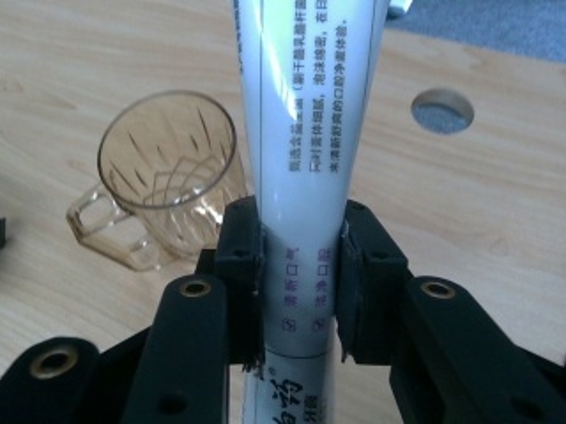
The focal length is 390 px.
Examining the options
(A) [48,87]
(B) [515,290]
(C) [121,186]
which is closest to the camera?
(C) [121,186]

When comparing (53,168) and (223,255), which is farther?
(53,168)

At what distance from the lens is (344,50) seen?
7.4 cm

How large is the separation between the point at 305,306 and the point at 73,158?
0.314 meters

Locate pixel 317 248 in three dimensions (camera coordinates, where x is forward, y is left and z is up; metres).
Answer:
(0.087, -0.008, -0.008)

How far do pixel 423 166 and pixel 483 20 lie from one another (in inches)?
47.21

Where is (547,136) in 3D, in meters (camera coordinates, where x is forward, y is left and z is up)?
(0.315, -0.206, 0.059)

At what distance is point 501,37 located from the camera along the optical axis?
3.924 ft

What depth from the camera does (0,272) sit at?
0.924 ft

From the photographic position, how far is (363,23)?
0.073 metres

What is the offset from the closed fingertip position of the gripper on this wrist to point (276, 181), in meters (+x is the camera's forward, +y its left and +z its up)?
(-0.030, 0.002, 0.013)

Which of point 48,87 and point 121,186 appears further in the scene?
point 48,87

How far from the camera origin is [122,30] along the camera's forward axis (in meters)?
0.405

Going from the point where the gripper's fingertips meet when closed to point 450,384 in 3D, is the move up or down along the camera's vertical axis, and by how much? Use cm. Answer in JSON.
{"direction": "down", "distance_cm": 1.8}

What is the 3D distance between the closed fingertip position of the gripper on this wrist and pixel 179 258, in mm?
184

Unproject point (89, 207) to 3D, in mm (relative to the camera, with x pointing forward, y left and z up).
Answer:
(220, 115, 3)

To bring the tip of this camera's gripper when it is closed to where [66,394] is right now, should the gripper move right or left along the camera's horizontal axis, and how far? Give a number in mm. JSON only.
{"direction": "left", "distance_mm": 30}

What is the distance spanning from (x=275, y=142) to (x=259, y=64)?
0.61 inches

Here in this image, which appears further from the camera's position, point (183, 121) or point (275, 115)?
point (183, 121)

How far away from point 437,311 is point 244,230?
1.64 inches

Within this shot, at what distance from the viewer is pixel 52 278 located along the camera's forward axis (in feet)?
0.914

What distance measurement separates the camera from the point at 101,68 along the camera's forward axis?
1.246 feet

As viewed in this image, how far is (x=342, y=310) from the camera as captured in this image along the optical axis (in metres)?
0.090

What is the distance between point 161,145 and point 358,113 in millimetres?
193

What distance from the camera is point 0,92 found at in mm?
372

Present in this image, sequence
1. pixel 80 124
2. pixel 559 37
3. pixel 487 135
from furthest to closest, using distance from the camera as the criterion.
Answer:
pixel 559 37 > pixel 80 124 > pixel 487 135

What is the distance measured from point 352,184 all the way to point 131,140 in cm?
16.6
